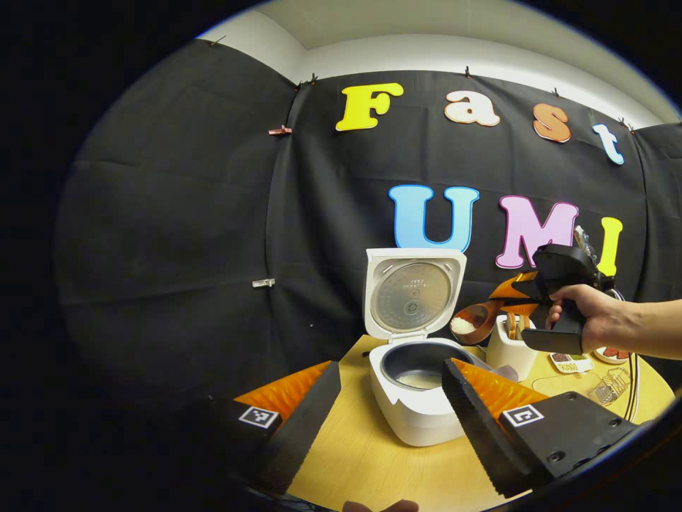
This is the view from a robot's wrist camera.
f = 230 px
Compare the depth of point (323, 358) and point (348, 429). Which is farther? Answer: Point (323, 358)
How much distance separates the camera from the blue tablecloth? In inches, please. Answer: I'd need a view that shows the blue tablecloth, and this one doesn't.
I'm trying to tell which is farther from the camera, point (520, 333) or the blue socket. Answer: There isn't a blue socket in this view.
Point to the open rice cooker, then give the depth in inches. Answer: (413, 397), 10.9 in
